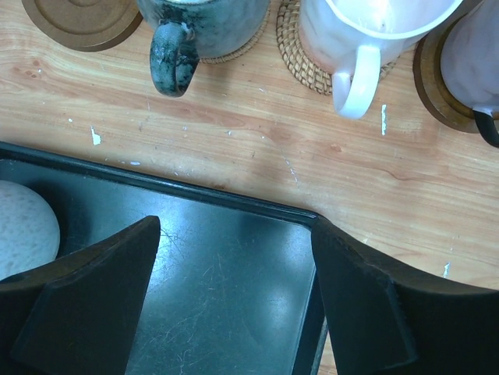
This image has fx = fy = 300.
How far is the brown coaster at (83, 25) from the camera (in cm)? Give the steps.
True size ≈ 8.7 cm
Opposite edges: (36, 25), (138, 25)
Apparent size = 138 - 36 = 102 px
Depth = focal length · true size / apparent size = 300 · 8.7 / 102 = 25.6 cm
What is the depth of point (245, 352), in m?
0.273
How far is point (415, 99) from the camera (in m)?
0.257
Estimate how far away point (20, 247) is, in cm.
20.6
